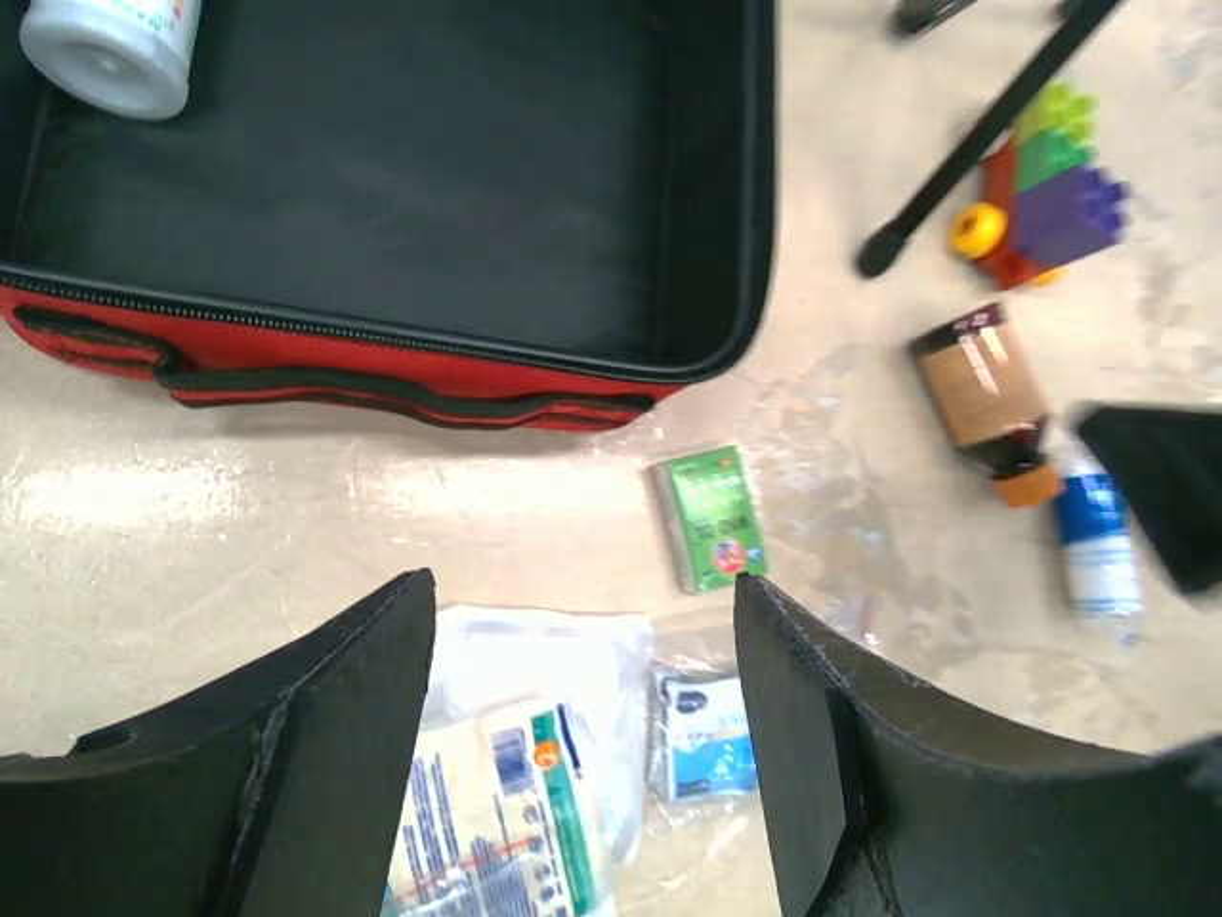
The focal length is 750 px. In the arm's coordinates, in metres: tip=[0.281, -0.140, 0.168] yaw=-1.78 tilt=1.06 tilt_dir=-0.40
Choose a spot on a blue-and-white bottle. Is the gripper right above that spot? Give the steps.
Blue-and-white bottle: at (1093, 511)
Spot straight below the gripper: (469, 596)
Offset right in the image ≈ 0.314 m
Offset up in the image ≈ 0.043 m
Image right, in the arm's axes = (cos(yaw), sin(yaw)) = (cos(-1.78), sin(-1.78)) = (-0.208, -0.978)
Image up, in the arm's axes = (-sin(yaw), cos(yaw)) = (0.978, -0.208)
Move = offset right * image right + offset up * image up = 0.314 * (-0.208, -0.978) + 0.043 * (0.978, -0.208) = (-0.023, -0.316) m
Goal = tip + move = (0.281, -0.140) + (-0.023, -0.316) = (0.258, -0.456) m
Distance to move = sqrt((-0.023)^2 + (-0.316)^2) = 0.317 m
Lined up (within 0.02 m)? 0.317 >= 0.02, so no
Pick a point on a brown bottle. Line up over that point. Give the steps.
Brown bottle: at (969, 362)
Spot straight below the gripper: (469, 596)
Offset right in the image ≈ 0.227 m
Offset up in the image ≈ 0.110 m
Image right, in the arm's axes = (cos(yaw), sin(yaw)) = (cos(-1.78), sin(-1.78)) = (-0.208, -0.978)
Image up, in the arm's axes = (-sin(yaw), cos(yaw)) = (0.978, -0.208)
Move = offset right * image right + offset up * image up = 0.227 * (-0.208, -0.978) + 0.110 * (0.978, -0.208) = (0.060, -0.245) m
Goal = tip + move = (0.281, -0.140) + (0.060, -0.245) = (0.341, -0.385) m
Distance to move = sqrt(0.060^2 + (-0.245)^2) = 0.252 m
Lined up already (within 0.02 m)? 0.252 >= 0.02, so no
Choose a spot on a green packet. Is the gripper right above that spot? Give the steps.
Green packet: at (701, 488)
Spot straight below the gripper: (469, 596)
Offset right in the image ≈ 0.094 m
Offset up in the image ≈ 0.045 m
Image right, in the arm's axes = (cos(yaw), sin(yaw)) = (cos(-1.78), sin(-1.78)) = (-0.208, -0.978)
Image up, in the arm's axes = (-sin(yaw), cos(yaw)) = (0.978, -0.208)
Move = offset right * image right + offset up * image up = 0.094 * (-0.208, -0.978) + 0.045 * (0.978, -0.208) = (0.024, -0.101) m
Goal = tip + move = (0.281, -0.140) + (0.024, -0.101) = (0.305, -0.241) m
Distance to move = sqrt(0.024^2 + (-0.101)^2) = 0.104 m
Lined up (within 0.02 m)? 0.104 >= 0.02, so no
